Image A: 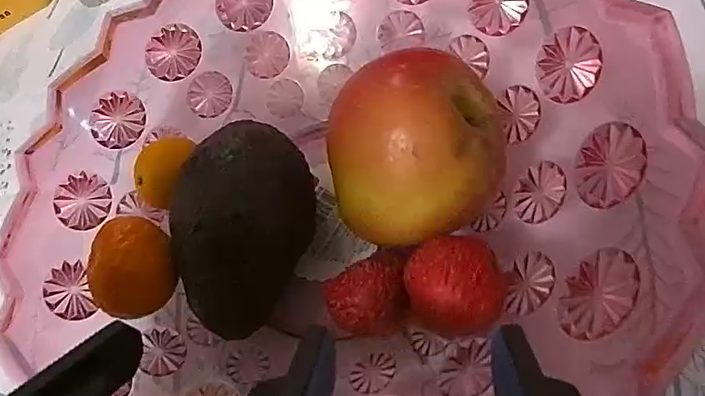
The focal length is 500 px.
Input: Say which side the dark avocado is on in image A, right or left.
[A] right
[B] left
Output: B
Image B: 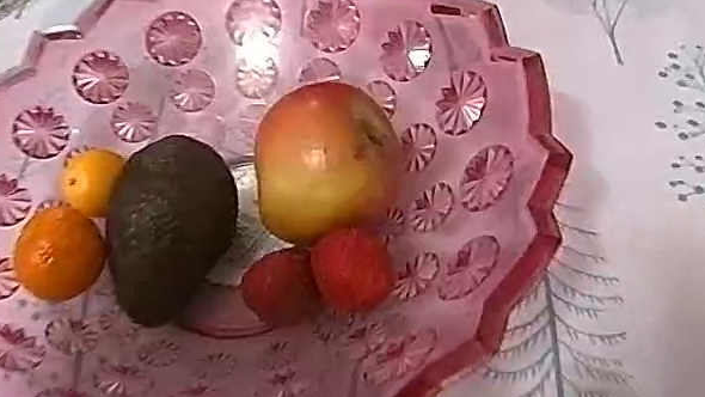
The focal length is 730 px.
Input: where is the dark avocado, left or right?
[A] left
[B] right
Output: A
